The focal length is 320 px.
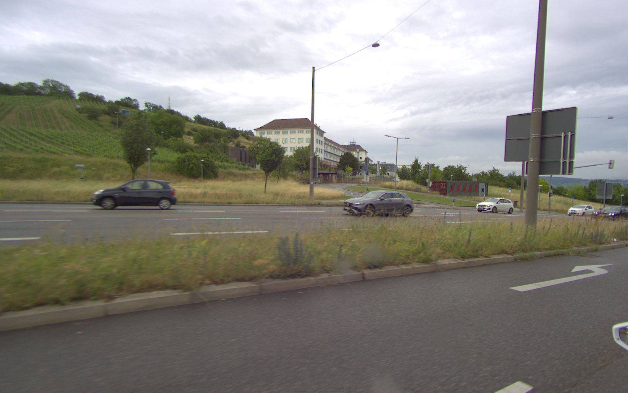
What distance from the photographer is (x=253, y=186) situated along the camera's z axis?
39.1 meters

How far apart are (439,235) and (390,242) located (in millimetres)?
2880

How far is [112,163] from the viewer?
163ft

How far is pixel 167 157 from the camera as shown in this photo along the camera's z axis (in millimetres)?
66992

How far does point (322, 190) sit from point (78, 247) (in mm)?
33645

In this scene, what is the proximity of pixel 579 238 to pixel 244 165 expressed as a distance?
74.1 meters

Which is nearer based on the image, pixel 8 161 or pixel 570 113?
pixel 570 113

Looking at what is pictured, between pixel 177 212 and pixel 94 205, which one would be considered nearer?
pixel 177 212

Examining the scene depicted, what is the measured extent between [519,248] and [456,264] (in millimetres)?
3077

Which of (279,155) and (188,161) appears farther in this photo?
(188,161)

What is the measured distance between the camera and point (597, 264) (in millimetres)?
7918

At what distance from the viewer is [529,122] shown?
1213 cm

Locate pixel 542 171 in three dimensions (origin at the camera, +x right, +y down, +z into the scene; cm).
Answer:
(861, -99, 1225)

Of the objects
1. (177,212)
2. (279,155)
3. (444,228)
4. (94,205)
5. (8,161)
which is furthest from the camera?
(8,161)

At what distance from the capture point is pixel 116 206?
16.7 metres

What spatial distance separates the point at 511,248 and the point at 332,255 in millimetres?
5682

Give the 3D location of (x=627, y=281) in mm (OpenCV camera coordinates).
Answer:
(6066, 1540, 6273)

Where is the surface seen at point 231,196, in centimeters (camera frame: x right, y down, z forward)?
(-700, -18, 2642)

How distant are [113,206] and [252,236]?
1250cm

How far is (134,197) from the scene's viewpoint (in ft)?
52.3

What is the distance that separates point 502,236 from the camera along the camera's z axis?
9081mm

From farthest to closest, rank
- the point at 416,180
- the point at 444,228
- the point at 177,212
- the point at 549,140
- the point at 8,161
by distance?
the point at 416,180
the point at 8,161
the point at 177,212
the point at 549,140
the point at 444,228

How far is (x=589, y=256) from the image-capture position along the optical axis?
29.5 feet
